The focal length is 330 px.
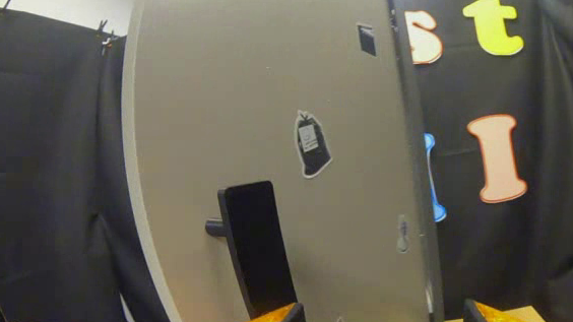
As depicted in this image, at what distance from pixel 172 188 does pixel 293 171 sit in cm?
9.0

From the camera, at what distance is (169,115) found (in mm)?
143

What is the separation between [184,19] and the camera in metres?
0.15

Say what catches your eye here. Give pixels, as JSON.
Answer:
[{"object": "door", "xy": [288, 205]}]

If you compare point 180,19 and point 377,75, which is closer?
point 180,19

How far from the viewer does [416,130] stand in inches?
15.60

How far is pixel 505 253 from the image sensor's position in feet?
2.75

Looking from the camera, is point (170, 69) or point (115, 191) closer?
point (170, 69)

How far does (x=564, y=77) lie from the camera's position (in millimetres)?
768

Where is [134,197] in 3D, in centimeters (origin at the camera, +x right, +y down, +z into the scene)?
(-6.7, 1.6, 13.0)

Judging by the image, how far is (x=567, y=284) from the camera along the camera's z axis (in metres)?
0.70

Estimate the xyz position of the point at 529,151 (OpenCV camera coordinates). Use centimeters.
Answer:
(77.9, -4.2, 83.7)

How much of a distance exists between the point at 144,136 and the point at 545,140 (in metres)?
1.13

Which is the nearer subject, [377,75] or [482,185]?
[377,75]

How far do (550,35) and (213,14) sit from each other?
4.074 ft

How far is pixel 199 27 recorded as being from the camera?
159 millimetres

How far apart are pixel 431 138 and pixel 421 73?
0.23m

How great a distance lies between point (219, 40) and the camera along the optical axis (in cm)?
17.0
